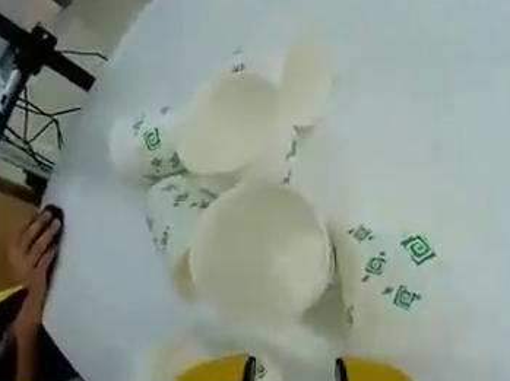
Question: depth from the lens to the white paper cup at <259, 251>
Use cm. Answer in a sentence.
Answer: The distance from the camera to the white paper cup at <259, 251> is 15.7 cm.

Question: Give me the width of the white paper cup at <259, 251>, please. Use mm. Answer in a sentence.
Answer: The white paper cup at <259, 251> measures 72 mm across.

